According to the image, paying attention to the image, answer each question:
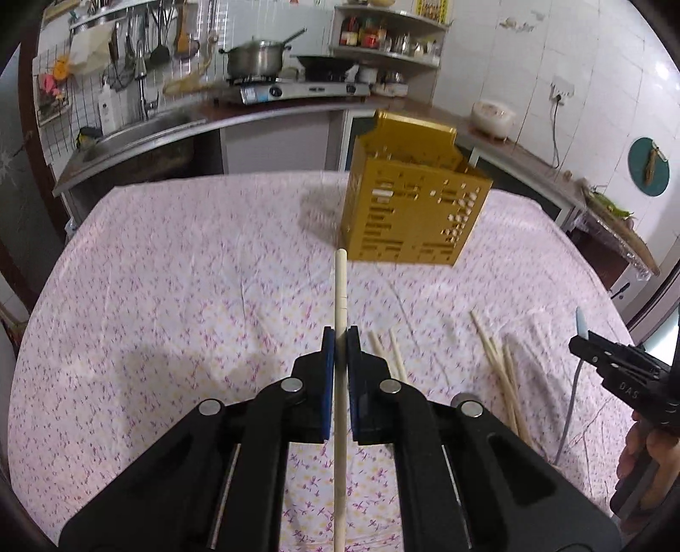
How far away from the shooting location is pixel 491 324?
0.904ft

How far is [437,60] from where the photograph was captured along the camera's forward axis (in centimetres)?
122.4

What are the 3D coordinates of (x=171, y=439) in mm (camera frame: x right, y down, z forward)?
(-42, 42, 47)

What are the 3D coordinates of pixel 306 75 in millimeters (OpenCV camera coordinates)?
(-170, -1015, 1047)

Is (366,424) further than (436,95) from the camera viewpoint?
No

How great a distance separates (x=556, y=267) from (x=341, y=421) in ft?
1.647

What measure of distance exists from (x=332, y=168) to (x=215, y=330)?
1222mm

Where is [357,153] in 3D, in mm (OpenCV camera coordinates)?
(19, -134, 266)

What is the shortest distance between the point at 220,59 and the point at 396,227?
4.559ft

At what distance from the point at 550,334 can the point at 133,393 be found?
0.488 meters

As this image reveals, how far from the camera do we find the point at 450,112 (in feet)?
4.549

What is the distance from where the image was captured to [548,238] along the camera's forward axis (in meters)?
0.451

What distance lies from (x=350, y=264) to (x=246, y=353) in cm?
15.8

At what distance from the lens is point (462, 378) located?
22.4 cm

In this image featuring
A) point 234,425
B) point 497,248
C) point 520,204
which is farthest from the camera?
point 520,204

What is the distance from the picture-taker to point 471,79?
118.2 centimetres

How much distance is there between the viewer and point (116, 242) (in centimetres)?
27.2

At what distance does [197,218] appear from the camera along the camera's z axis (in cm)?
33.0

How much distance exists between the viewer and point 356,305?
0.885 ft

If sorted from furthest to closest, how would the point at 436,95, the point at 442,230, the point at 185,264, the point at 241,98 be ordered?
the point at 436,95, the point at 241,98, the point at 442,230, the point at 185,264

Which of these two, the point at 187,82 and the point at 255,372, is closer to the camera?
the point at 255,372

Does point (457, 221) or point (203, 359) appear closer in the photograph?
point (203, 359)

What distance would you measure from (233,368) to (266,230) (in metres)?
0.184
